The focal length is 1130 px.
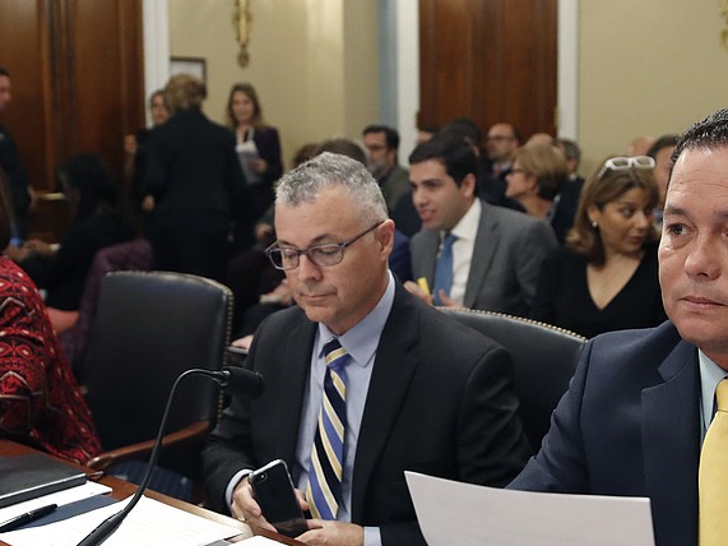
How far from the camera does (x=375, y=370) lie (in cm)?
204

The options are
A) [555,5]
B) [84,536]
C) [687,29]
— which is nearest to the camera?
[84,536]

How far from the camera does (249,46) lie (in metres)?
8.65

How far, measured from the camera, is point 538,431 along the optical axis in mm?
2118

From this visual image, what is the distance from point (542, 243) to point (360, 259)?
2164mm

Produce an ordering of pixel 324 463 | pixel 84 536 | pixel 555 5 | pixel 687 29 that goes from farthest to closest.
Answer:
1. pixel 555 5
2. pixel 687 29
3. pixel 324 463
4. pixel 84 536

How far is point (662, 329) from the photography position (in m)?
1.51

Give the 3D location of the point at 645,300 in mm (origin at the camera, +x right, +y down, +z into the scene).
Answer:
(847, 82, 3384)

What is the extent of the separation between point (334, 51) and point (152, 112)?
166 cm

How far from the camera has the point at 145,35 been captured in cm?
812

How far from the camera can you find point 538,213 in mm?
5793

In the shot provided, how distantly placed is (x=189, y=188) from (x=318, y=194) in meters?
4.65

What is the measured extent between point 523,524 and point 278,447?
117cm

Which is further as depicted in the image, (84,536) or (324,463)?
(324,463)

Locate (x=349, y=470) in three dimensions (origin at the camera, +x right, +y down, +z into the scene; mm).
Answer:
(-26, 363, 2084)

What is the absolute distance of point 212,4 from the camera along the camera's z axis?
840 centimetres

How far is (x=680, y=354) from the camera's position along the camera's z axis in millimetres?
1463

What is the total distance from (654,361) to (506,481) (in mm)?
542

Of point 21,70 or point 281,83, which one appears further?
point 281,83

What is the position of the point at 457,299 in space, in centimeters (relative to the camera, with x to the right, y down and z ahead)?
(34, 10, 417)

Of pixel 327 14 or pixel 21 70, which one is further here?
pixel 327 14

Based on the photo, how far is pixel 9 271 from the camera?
253 centimetres

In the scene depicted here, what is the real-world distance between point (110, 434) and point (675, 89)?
5.03 m
